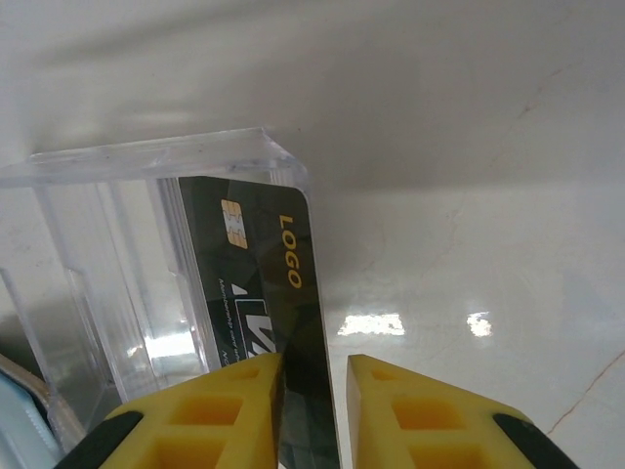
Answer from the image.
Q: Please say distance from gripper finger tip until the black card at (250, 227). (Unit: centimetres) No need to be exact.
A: roughly 4 cm
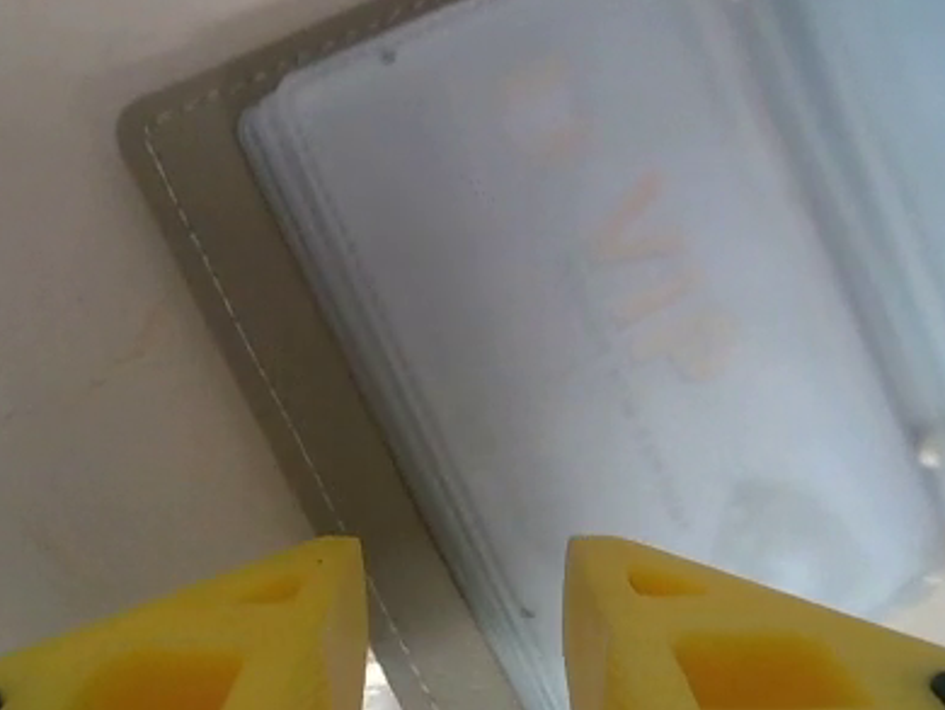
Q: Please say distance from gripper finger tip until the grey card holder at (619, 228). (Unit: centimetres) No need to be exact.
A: roughly 5 cm
